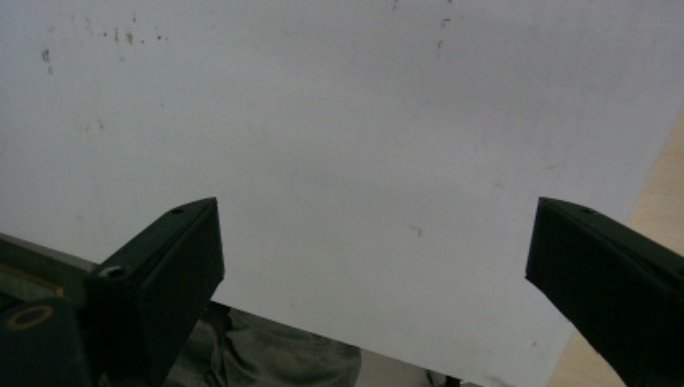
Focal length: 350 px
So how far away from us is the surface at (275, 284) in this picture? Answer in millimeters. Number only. 254
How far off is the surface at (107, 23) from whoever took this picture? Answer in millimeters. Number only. 227
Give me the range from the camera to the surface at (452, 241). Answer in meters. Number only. 0.210
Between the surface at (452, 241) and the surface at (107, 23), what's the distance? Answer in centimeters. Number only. 26.0
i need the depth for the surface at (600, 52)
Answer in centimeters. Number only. 16.4
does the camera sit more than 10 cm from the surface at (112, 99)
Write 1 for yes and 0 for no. 1
